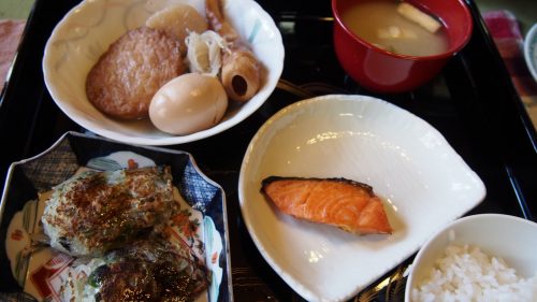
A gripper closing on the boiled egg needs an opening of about 4 centimetres.
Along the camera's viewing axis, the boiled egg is 42 centimetres out.
